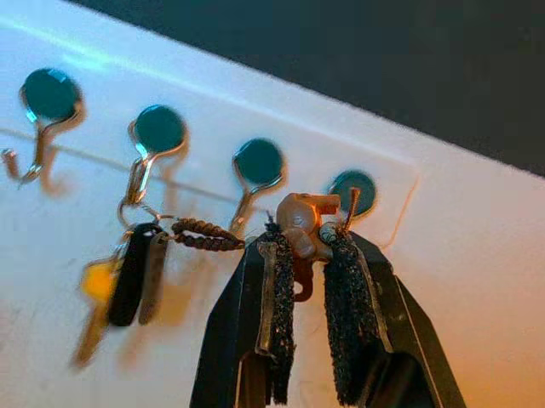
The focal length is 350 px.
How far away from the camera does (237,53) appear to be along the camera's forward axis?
0.471 feet

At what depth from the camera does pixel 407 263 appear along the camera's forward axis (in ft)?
0.539

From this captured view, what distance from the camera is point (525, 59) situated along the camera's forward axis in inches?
6.40

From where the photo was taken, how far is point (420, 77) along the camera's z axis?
15.4 centimetres

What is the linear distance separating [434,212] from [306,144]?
7.0 centimetres

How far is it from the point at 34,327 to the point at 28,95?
96 mm

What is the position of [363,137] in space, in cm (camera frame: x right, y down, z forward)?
(4.0, -2.8, 15.3)

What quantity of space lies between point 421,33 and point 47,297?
0.656 feet

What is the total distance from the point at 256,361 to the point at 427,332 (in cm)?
3.6

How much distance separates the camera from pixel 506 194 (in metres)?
0.167

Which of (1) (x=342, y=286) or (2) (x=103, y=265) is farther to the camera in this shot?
(2) (x=103, y=265)

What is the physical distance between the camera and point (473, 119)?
0.530 ft

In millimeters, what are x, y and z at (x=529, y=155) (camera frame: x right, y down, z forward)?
(124, -22, 166)

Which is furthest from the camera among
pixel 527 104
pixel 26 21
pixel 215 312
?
pixel 527 104

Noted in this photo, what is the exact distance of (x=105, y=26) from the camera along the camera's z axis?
13.6cm

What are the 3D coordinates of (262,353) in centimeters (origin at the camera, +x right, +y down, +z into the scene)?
(-0.2, 3.0, 6.7)

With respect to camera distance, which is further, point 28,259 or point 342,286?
point 28,259

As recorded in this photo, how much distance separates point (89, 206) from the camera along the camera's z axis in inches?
5.71

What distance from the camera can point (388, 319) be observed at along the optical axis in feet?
0.236

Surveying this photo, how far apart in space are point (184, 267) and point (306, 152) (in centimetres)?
7.2

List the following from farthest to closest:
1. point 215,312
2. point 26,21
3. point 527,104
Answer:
point 527,104
point 26,21
point 215,312

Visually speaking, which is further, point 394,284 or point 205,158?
point 205,158

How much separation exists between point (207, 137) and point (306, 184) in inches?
1.86
